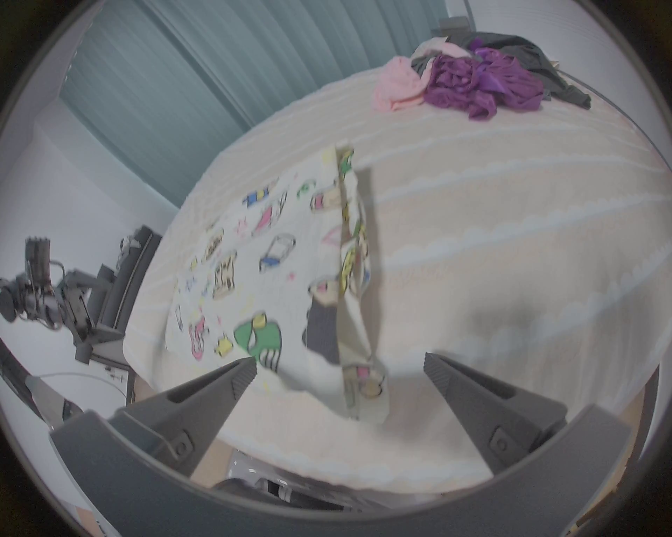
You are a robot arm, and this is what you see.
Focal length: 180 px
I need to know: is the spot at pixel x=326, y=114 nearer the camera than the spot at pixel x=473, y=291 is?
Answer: No
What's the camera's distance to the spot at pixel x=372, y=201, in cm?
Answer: The estimated depth of the spot at pixel x=372, y=201 from the camera is 18.1 centimeters.
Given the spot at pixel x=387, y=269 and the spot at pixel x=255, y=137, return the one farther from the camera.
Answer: Between the spot at pixel x=255, y=137 and the spot at pixel x=387, y=269, the one that lies farther from the camera is the spot at pixel x=255, y=137.
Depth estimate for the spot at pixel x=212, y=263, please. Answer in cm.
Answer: The z-distance from the camera to the spot at pixel x=212, y=263 is 19.4 centimeters.
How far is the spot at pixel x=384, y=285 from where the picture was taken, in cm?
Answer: The distance between the camera and the spot at pixel x=384, y=285 comes out to 13.5 centimeters.
